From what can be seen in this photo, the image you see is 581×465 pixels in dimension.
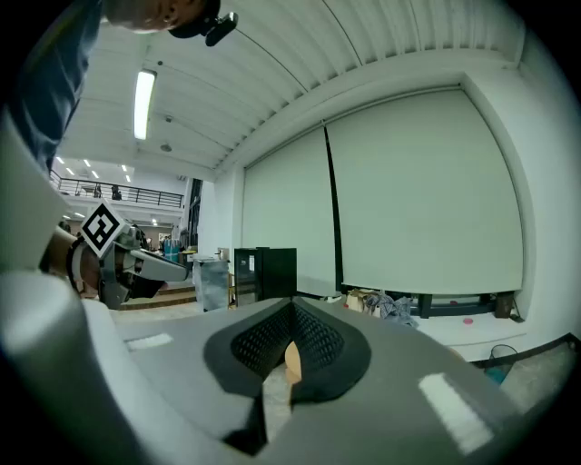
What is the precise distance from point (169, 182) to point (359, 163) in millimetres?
8722

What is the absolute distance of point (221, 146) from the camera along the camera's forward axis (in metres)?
2.30

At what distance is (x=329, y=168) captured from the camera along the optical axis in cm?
141.4

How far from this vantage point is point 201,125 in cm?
168.3

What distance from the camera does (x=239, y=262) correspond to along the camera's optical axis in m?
1.04

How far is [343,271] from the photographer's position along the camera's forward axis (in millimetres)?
1310

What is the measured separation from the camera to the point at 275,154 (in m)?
2.01

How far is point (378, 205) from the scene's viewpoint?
1114 mm

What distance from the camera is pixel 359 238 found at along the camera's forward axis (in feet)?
4.02

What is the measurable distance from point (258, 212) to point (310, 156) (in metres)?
1.15

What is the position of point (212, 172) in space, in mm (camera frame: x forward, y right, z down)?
(3087, -2041, -1488)

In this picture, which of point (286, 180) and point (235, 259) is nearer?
point (235, 259)

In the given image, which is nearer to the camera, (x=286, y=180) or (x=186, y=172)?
(x=286, y=180)

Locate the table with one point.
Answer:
(292, 361)

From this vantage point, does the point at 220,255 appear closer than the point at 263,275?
No

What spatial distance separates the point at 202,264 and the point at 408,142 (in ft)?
9.61

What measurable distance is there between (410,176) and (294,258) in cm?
122.9

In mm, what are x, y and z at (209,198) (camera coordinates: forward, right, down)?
(3321, -2237, -852)
